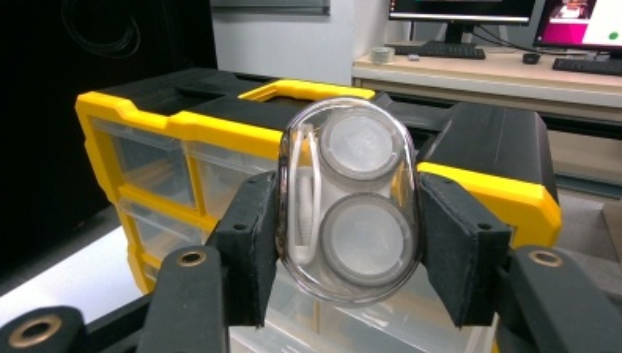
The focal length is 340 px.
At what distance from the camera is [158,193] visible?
0.346 m

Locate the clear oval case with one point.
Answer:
(347, 202)

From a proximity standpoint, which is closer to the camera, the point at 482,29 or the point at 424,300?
the point at 424,300

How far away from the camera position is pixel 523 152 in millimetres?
202

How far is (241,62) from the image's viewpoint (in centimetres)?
156.7

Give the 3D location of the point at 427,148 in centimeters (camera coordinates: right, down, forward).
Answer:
(7.3, -1.7, 21.2)

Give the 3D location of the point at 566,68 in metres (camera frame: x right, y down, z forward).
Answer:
(0.936, -0.396, 1.228)

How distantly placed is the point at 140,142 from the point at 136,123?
18 mm

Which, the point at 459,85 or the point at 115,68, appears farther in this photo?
the point at 115,68

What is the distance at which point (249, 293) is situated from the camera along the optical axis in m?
0.071

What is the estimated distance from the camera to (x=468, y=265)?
69 millimetres

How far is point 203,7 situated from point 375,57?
0.721 meters

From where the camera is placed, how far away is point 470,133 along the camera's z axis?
9.01 inches

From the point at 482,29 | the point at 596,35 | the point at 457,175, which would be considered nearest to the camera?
the point at 457,175

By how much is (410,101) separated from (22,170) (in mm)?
1368

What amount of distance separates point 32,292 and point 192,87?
1.429ft

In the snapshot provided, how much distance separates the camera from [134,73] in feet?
4.741

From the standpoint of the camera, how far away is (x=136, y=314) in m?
0.064
